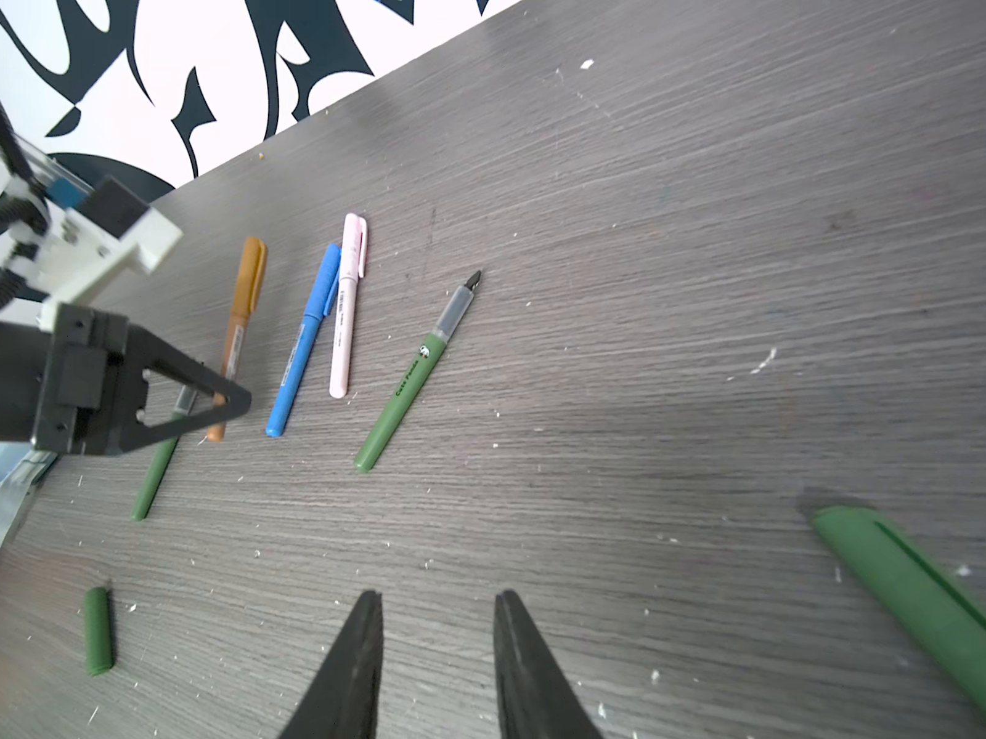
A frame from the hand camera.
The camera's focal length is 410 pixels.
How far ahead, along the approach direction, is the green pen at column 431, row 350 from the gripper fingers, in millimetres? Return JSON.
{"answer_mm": 149}
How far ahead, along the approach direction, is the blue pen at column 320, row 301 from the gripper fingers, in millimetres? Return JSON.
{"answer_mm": 227}
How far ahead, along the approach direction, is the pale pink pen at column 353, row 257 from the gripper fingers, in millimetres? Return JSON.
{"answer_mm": 239}
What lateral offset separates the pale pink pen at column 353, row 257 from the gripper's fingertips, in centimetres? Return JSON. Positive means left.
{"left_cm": 7}
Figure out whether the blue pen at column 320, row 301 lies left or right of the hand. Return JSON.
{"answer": "left"}
